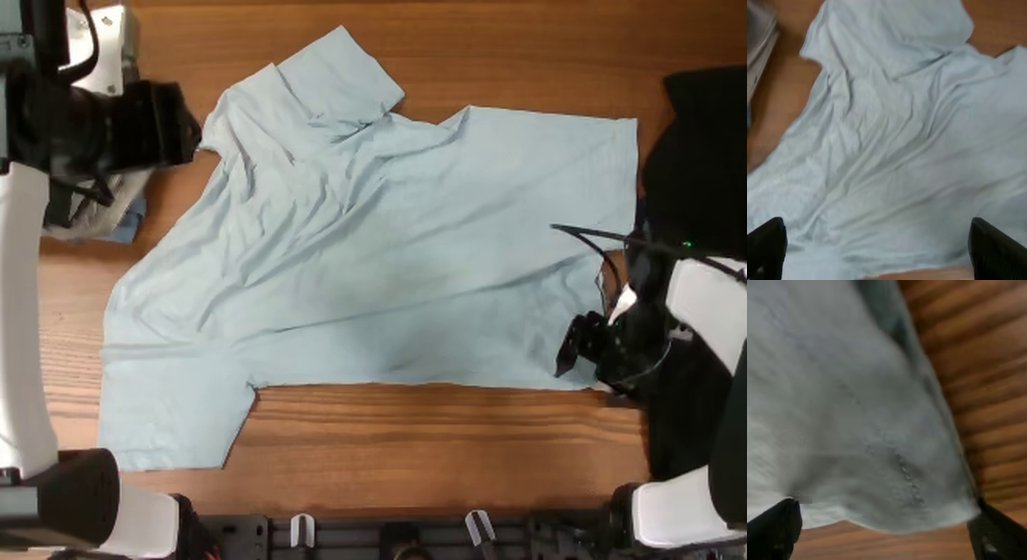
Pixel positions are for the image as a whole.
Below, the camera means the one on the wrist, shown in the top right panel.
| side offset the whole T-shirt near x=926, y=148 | 0.08 meters right |
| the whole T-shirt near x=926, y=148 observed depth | 0.42 meters |
